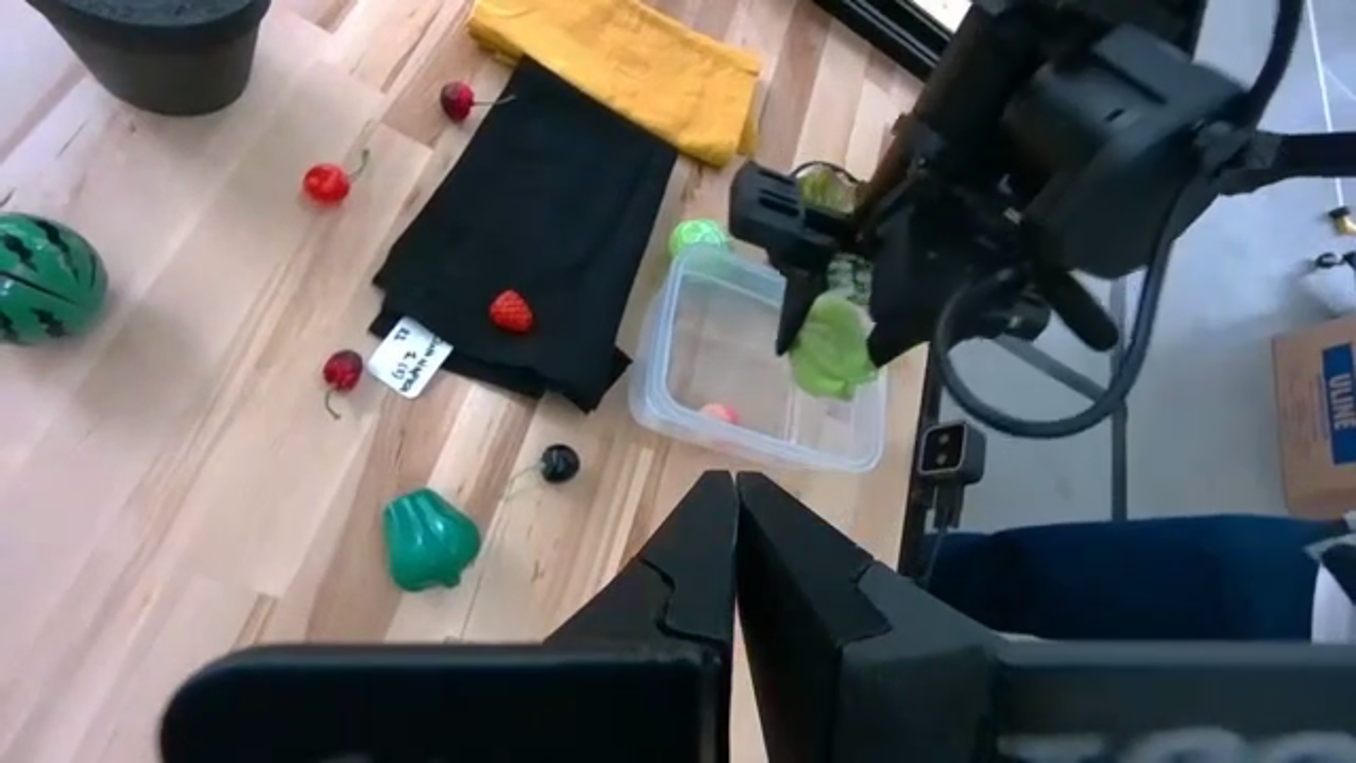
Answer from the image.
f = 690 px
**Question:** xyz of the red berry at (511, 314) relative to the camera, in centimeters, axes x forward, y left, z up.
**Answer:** (44.5, 11.1, 4.7)

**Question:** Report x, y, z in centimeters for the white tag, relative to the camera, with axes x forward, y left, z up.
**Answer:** (42.5, 17.0, 1.8)

